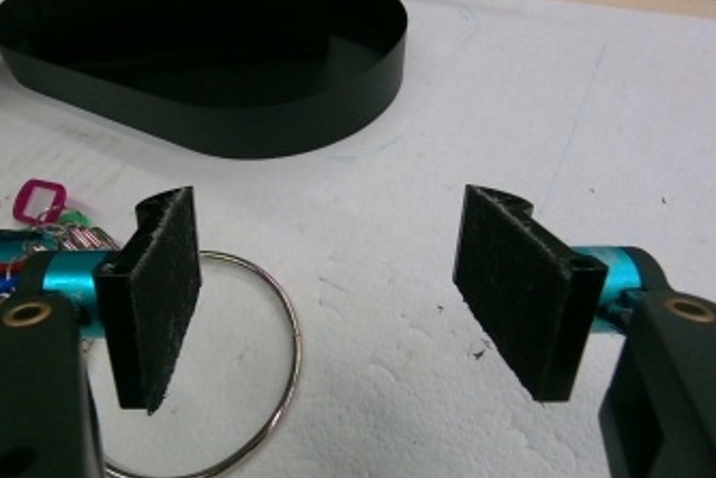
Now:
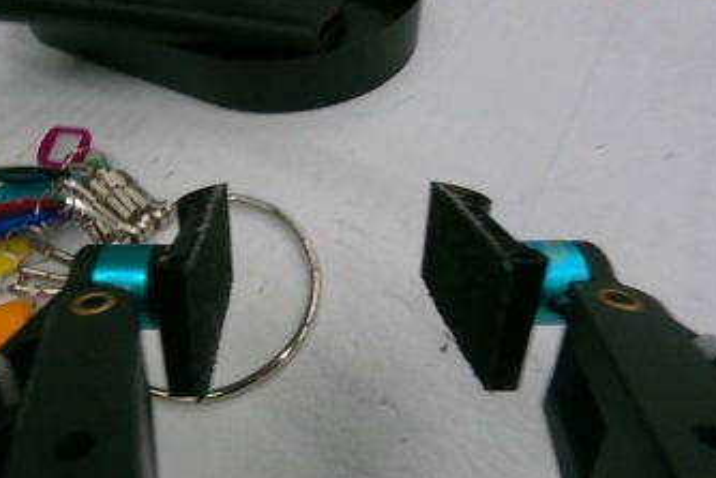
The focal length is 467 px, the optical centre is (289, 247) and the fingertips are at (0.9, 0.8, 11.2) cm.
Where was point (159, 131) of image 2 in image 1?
[138, 181]
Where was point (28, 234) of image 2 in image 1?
[0, 300]
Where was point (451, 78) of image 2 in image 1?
[438, 116]
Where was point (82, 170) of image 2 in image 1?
[56, 230]
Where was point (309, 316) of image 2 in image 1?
[294, 379]
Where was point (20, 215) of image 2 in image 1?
out of view
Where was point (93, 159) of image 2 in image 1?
[68, 215]
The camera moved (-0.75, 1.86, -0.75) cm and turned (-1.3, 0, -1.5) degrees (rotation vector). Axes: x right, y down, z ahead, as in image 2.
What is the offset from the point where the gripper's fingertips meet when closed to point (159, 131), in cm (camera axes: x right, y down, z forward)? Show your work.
Match in image 1: (138, 181)
Lens distortion: small
With the camera's turn undone = (138, 181) rotated by (1.3, 0, 1.5) degrees = (139, 166)
Shift in y = 166 - 131 = 35 px
Pixels from centre = 166 - 247 = -81 px
Depth = (focal length × move down - pixels from centre × move ahead) / shift = (467 × 1.86 - (-81) × (-0.75)) / 35 = (868.62 - 60.75) / 35 = 807.87 / 35 = 23.1 cm
Right of the camera = (x - centre x) × depth / focal length = (159 - 289) × 23.1 / 467 = -6.4 cm
Down from the camera = (y - centre y) × depth / focal length = (131 - 247) × 23.1 / 467 = -5.7 cm
From the fingertips = (right, down, depth) - fingertips = (-6.4, -5.7, 23.1) - (0.9, 0.8, 11.2) = (-7.3, -6.5, 11.9) cm
Between the fingers? no
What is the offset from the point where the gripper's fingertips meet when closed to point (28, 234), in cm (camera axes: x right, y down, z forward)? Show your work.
Match in image 1: (0, 300)
Lens distortion: small
With the camera's turn undone = (0, 300) rotated by (1.3, 0, 1.5) degrees = (-1, 282)
Shift in y = 282 - 234 = 48 px
Pixels from centre = 282 - 247 = 35 px
Depth = (focal length × move down - pixels from centre × move ahead) / shift = (467 × 1.86 - 35 × (-0.75)) / 48 = (868.62 - (-26.25)) / 48 = 894.87 / 48 = 18.6 cm
Right of the camera = (x - centre x) × depth / focal length = (28 - 289) × 18.6 / 467 = -10.4 cm
Down from the camera = (y - centre y) × depth / focal length = (234 - 247) × 18.6 / 467 = -0.5 cm
From the fingertips = (right, down, depth) - fingertips = (-10.4, -0.5, 18.6) - (0.9, 0.8, 11.2) = (-11.3, -1.3, 7.4) cm
Between the fingers? no
